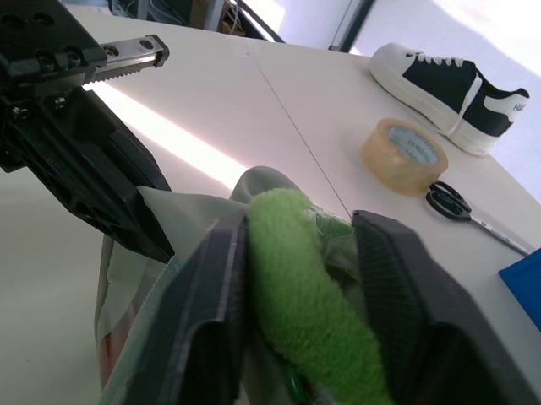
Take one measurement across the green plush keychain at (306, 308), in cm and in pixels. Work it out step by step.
Physical span ≈ 2.1 cm
Opposite edges: (261, 330), (343, 291)
Span in pixels = √((343 - 261)² + (330 - 291)²) = 91 px
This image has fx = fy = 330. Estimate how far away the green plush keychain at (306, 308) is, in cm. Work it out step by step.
Depth = focal length × physical span / span in pixels = 330 × 2.1 / 91 = 7.6 cm
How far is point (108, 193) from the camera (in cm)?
11.9
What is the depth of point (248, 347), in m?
0.08
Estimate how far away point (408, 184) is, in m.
0.43
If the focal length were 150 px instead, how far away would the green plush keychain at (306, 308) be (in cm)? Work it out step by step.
Depth = focal length × physical span / span in pixels = 150 × 2.1 / 91 = 3.5 cm
